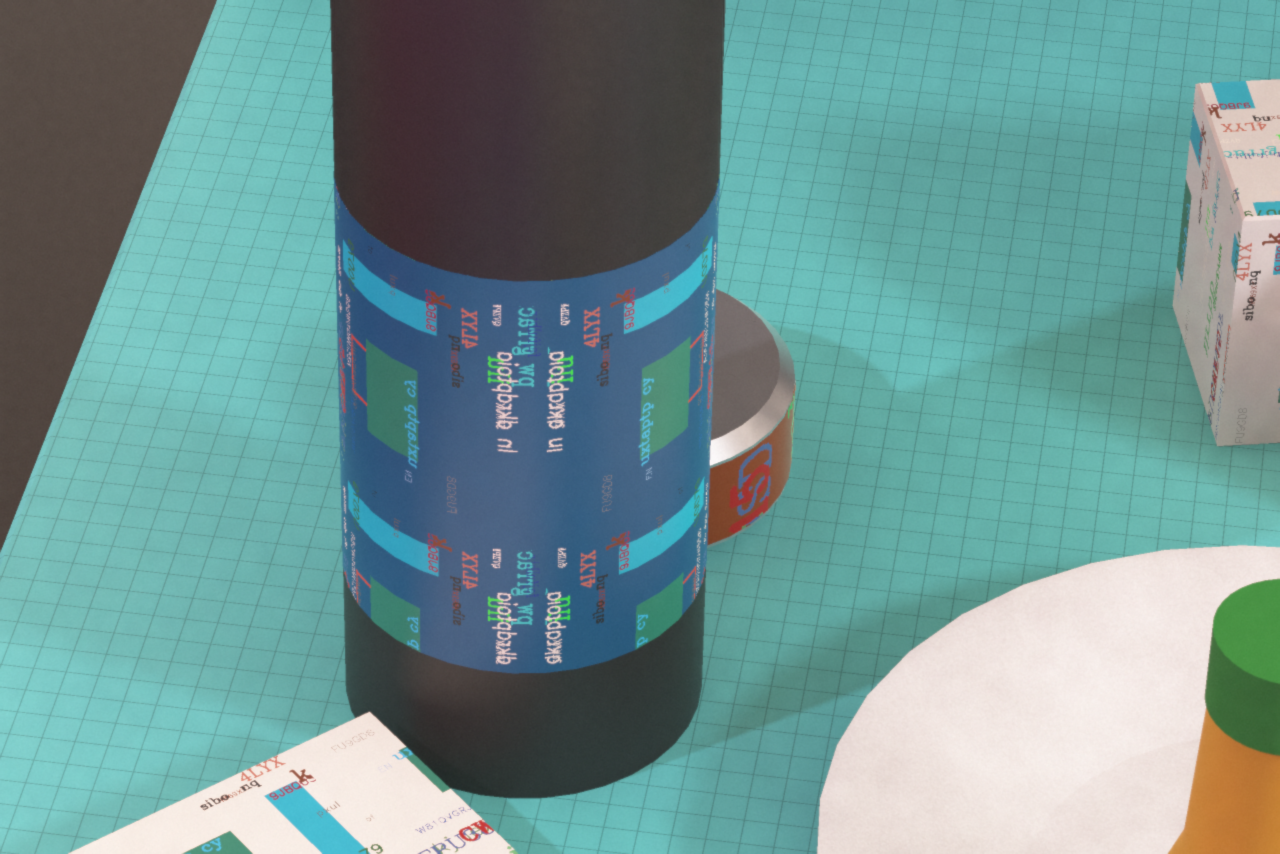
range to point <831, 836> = 118.8 centimetres.
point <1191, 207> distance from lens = 135.7 centimetres.
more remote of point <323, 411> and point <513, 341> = Point <323, 411>.
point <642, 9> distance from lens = 109.9 centimetres.
